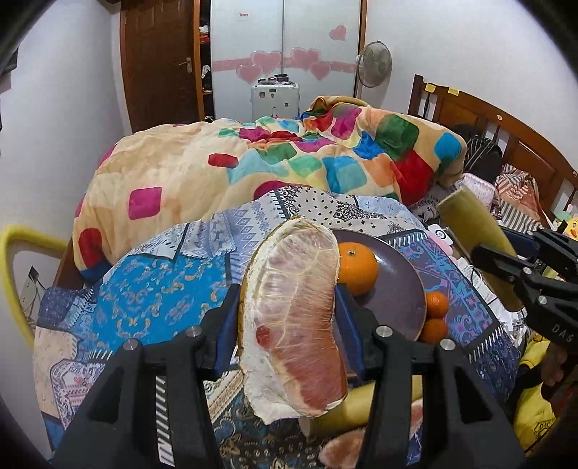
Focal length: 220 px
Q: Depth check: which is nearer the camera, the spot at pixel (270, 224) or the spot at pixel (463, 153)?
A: spot at pixel (270, 224)
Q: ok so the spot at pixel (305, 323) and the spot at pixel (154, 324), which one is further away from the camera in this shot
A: spot at pixel (154, 324)
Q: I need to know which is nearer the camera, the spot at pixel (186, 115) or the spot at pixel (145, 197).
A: spot at pixel (145, 197)
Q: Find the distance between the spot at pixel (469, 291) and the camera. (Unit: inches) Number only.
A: 9.1
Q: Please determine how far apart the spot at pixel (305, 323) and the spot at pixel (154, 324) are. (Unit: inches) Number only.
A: 8.1
